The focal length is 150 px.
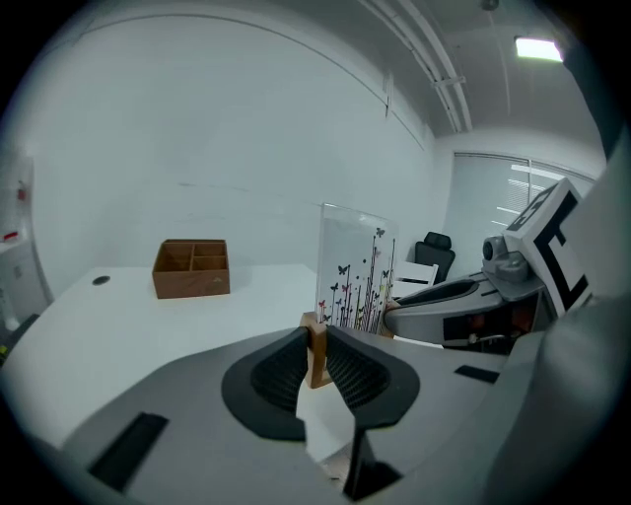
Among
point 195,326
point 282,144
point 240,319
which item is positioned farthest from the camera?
point 282,144

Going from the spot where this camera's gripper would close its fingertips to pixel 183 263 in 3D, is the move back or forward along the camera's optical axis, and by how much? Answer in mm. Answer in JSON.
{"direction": "forward", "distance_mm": 248}

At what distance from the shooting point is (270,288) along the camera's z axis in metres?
0.44

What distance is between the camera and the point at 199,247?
37.3 centimetres

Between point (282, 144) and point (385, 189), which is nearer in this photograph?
point (282, 144)

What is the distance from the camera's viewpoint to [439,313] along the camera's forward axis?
80 millimetres

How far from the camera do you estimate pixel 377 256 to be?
11.9 cm

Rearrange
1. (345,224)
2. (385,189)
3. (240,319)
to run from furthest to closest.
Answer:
(385,189), (240,319), (345,224)

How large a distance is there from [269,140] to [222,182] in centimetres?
31.2

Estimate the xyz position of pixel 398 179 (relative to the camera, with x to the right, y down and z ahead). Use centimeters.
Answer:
(79.6, -72.0, 123.0)

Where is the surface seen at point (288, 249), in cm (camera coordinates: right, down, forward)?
(-15.7, -2.9, 85.3)

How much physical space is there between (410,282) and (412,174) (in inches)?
48.79

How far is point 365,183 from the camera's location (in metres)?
1.03

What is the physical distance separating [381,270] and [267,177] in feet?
2.43

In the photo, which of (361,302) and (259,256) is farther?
(259,256)

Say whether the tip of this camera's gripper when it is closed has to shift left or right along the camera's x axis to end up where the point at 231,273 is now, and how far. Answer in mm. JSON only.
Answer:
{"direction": "left", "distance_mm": 296}

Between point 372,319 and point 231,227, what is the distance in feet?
2.37

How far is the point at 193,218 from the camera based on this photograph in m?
0.55

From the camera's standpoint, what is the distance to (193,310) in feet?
0.89

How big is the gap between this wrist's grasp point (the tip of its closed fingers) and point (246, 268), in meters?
0.50

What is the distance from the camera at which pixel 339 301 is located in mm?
107

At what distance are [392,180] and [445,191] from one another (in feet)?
3.68

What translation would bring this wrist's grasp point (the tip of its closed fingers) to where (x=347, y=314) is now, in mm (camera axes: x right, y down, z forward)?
(17, -7, 0)

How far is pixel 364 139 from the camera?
901 mm

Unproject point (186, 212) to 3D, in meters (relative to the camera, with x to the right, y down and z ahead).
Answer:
(-0.566, -0.183, 0.524)

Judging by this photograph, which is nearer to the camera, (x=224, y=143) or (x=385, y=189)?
(x=224, y=143)

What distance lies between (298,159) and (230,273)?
0.67 m
